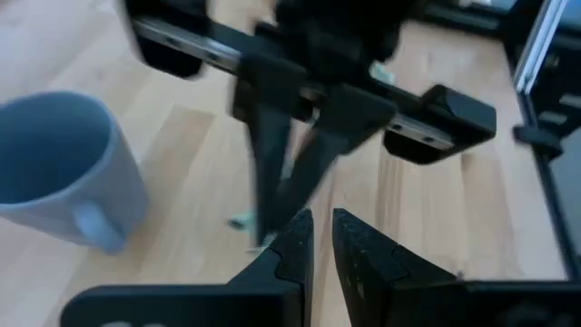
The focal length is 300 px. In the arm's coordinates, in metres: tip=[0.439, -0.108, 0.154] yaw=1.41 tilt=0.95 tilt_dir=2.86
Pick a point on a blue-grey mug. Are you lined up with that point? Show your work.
Blue-grey mug: pixel (73, 193)
Spot straight below the gripper: (275, 295)
Gap right in the image ~ -0.126 m
Gap up in the image ~ 0.035 m
Image right, in the arm's axes = (cos(yaw), sin(yaw)) = (cos(1.41), sin(1.41)) = (0.160, 0.987)
Image up, in the arm's axes = (-sin(yaw), cos(yaw)) = (-0.987, 0.160)
Move = gap right * image right + gap up * image up = -0.126 * (0.160, 0.987) + 0.035 * (-0.987, 0.160) = (-0.055, -0.119) m
Goal = tip + move = (0.439, -0.108) + (-0.055, -0.119) = (0.384, -0.227) m
Length of the move = sqrt((-0.055)**2 + (-0.119)**2) = 0.131 m
Lined up (within 0.02 m)? 0.131 >= 0.02, so no
